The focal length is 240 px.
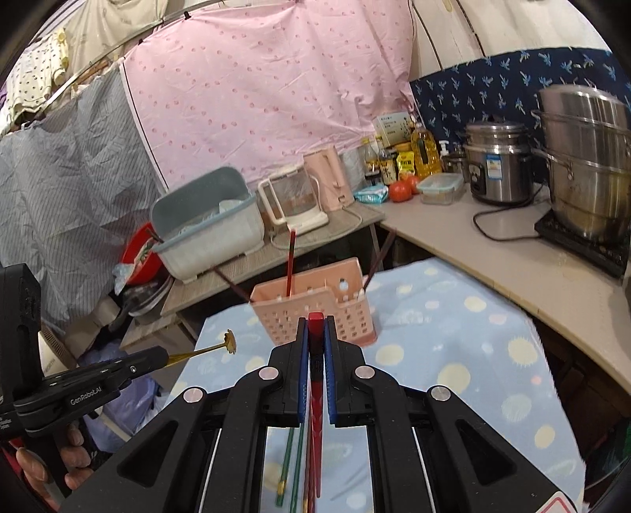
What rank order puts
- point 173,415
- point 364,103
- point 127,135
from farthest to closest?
point 364,103, point 127,135, point 173,415

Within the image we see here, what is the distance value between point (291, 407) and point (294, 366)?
0.019m

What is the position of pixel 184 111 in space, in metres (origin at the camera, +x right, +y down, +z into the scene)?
(-0.544, -0.630, 0.747)

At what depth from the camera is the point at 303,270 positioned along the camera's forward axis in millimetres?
919

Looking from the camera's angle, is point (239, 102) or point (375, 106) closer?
point (239, 102)

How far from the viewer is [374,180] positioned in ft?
3.407

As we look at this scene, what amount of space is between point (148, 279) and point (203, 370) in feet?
1.873

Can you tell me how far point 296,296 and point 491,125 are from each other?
72.1 centimetres

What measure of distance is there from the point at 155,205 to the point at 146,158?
253 mm

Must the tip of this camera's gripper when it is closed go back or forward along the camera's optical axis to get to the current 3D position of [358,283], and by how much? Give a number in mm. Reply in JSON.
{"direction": "forward", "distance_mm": 287}

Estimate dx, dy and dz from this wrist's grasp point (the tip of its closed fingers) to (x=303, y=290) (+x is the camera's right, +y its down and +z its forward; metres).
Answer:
(-0.027, 0.008, 0.310)

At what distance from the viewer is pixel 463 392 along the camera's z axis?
0.887 feet

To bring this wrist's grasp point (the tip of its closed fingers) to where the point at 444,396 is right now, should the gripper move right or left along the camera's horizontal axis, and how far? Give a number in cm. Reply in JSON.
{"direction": "right", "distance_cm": 3.6}

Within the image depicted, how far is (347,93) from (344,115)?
12.4cm

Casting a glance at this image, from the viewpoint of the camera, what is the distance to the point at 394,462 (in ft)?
0.124

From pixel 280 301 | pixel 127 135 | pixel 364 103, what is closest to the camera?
pixel 280 301

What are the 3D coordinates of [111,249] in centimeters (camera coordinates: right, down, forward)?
(-93.5, -7.5, 81.6)

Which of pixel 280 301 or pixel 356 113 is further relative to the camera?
pixel 356 113

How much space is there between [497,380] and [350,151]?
3.582 feet

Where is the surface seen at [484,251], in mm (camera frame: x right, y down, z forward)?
(387, -34, 471)

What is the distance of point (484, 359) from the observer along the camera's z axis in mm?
297

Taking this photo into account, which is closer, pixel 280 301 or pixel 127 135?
pixel 280 301

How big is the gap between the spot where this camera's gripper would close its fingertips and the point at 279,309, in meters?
0.266

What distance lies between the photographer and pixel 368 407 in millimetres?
63

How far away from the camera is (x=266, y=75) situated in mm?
788

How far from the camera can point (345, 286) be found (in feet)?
1.419

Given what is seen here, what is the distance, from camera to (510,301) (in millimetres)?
365
